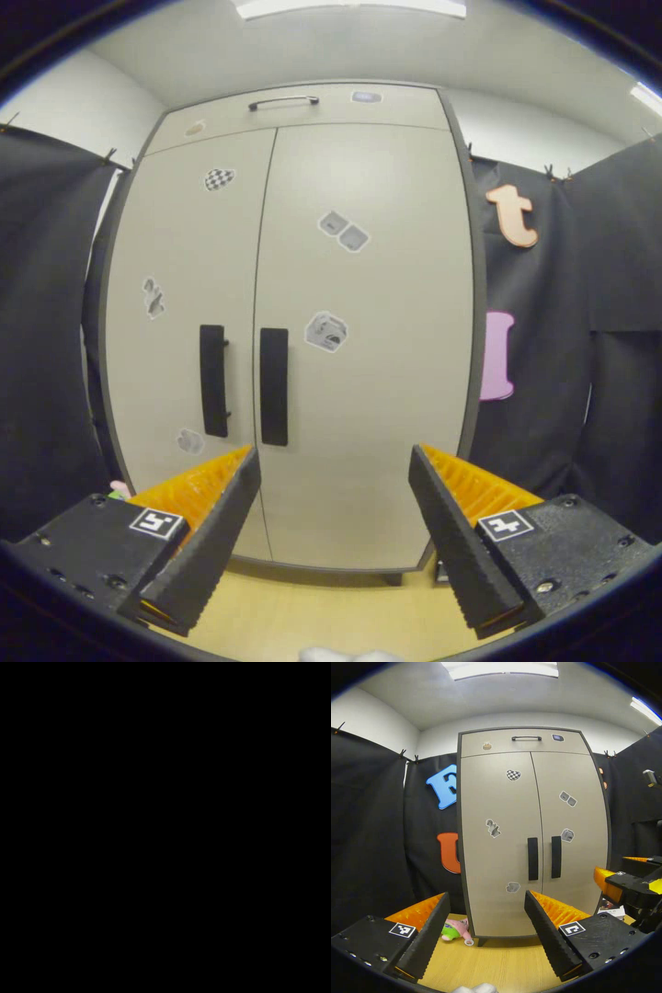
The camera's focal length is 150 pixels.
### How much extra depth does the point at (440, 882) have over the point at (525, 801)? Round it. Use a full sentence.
In this image, the point at (440, 882) is behind the point at (525, 801) by roughly 43cm.

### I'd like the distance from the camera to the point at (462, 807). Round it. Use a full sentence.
Along the camera's viewing axis, the point at (462, 807) is 48cm out.

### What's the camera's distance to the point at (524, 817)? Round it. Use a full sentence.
The photo places the point at (524, 817) at a depth of 47cm.

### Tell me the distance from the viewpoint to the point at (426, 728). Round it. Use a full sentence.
The point at (426, 728) lies at roughly 144cm from the camera.

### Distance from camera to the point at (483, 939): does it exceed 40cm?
yep

